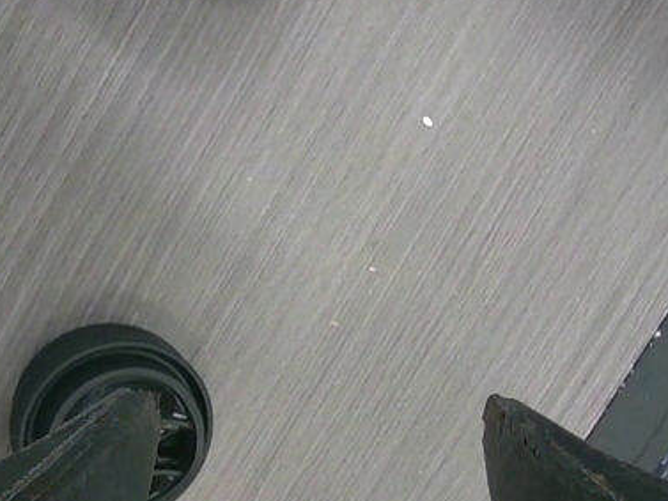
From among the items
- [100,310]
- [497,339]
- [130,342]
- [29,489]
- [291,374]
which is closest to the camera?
[29,489]

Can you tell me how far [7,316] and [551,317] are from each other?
288 mm

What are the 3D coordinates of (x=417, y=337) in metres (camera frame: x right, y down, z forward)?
(0.045, 0.048, 0.377)

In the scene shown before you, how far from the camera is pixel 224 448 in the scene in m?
0.36

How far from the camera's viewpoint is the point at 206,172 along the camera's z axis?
0.34 metres

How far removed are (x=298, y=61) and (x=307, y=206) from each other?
7.0 centimetres

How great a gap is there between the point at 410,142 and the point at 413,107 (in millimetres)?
18

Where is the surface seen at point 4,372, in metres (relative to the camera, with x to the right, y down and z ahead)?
(-0.158, 0.059, 0.327)

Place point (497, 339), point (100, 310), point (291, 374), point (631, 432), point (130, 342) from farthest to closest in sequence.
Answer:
point (631, 432)
point (497, 339)
point (291, 374)
point (100, 310)
point (130, 342)

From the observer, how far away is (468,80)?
1.211ft

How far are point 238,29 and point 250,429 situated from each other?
199mm

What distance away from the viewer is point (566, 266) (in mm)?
395

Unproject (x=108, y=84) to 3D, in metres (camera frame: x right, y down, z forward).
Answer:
(-0.103, -0.076, 0.326)

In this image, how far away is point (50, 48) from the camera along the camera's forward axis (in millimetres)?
319

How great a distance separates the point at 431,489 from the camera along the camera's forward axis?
1.279 ft

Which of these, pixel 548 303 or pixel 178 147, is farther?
pixel 548 303

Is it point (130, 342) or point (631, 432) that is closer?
point (130, 342)

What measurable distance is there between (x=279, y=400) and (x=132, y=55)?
0.18m

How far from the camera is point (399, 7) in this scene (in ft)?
1.17

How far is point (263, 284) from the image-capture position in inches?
13.93

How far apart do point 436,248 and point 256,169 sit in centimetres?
10.5

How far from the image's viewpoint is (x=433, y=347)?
38.0 cm
